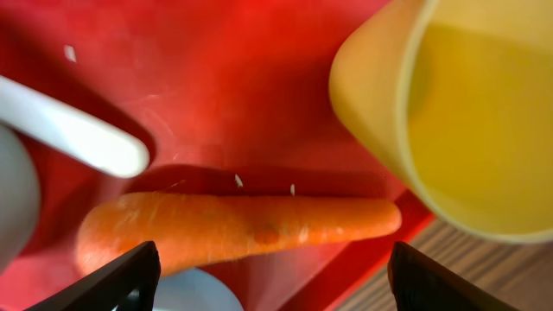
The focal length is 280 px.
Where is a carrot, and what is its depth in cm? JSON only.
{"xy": [206, 229], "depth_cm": 12.1}
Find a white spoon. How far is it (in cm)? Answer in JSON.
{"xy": [72, 130], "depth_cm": 11.6}
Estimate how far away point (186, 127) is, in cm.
13.5
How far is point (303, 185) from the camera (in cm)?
15.0
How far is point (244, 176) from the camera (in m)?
0.14
